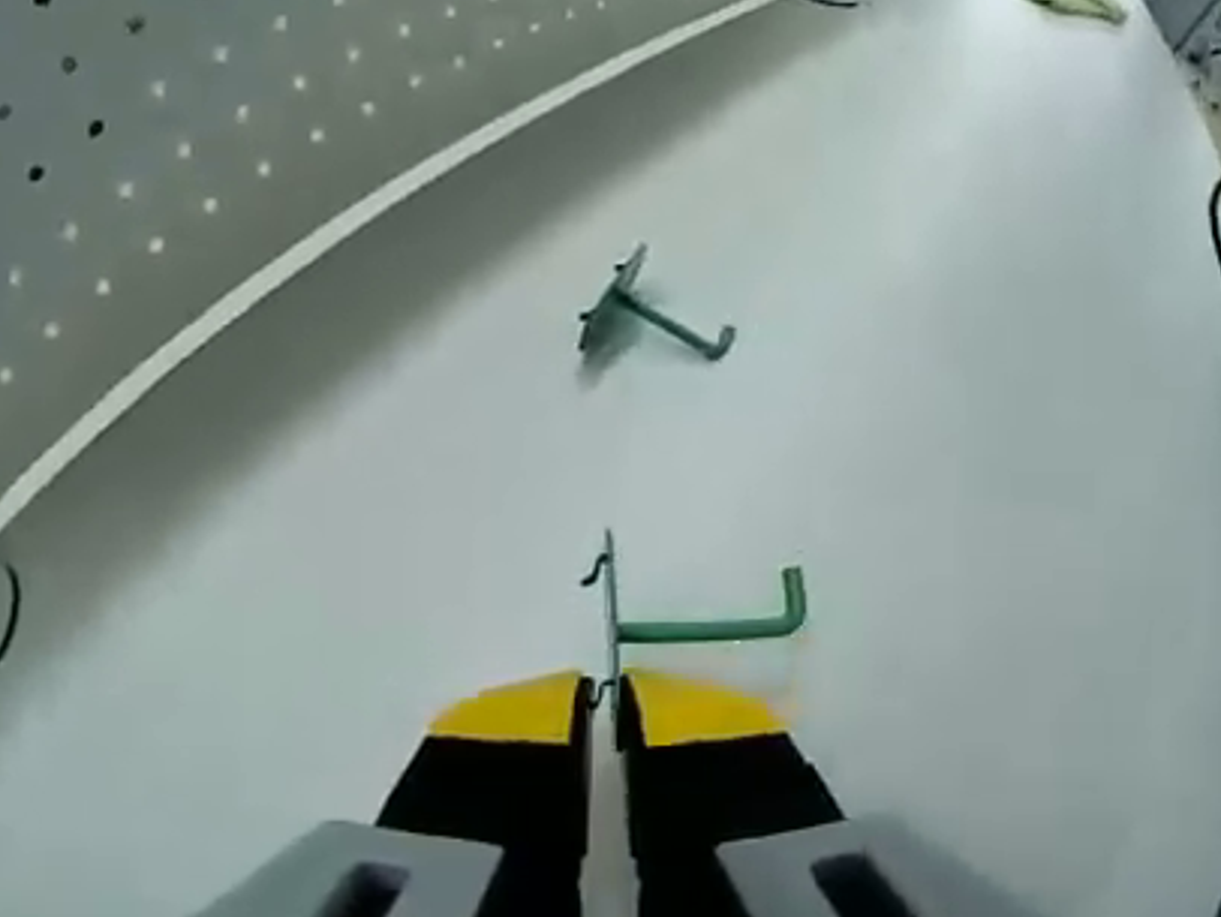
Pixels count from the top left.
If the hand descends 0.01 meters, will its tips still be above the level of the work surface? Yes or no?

Yes.

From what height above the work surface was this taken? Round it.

It's 0.16 meters up.

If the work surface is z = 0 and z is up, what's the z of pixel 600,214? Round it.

Its height is 0.00 meters.

